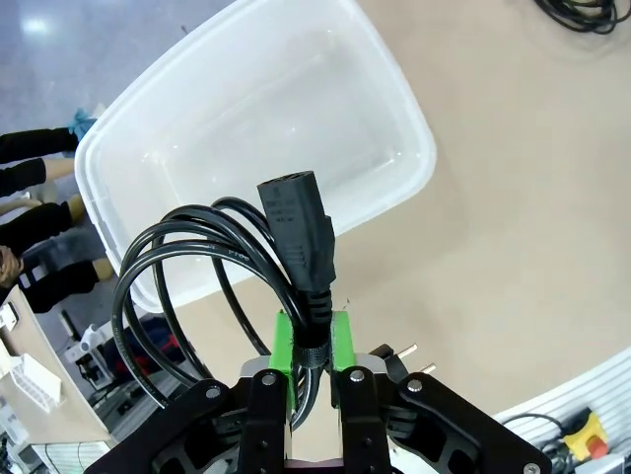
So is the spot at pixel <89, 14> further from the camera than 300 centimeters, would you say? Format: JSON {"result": false}
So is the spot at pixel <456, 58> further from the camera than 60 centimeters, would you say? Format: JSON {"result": false}
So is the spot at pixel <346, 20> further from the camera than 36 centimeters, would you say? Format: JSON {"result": false}
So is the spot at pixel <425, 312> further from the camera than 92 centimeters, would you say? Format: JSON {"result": false}
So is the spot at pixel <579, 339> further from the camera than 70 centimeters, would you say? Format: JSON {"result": false}
